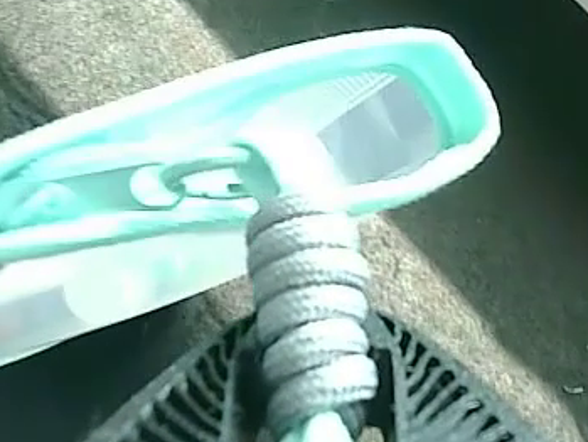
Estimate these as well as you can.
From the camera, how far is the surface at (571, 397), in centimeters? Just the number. 36.2
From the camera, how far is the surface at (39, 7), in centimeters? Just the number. 37.9
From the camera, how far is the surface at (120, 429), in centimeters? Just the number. 9.8
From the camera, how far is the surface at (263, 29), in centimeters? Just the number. 39.8
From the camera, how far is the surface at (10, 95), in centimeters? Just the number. 36.1
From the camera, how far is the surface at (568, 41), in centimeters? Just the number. 43.5
